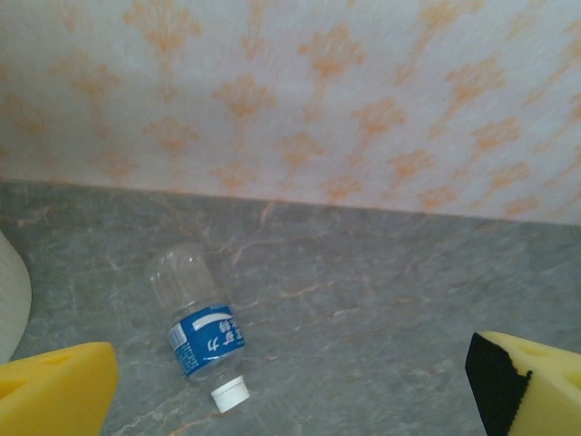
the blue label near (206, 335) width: 5.9 centimeters
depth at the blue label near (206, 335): 32.0 centimeters
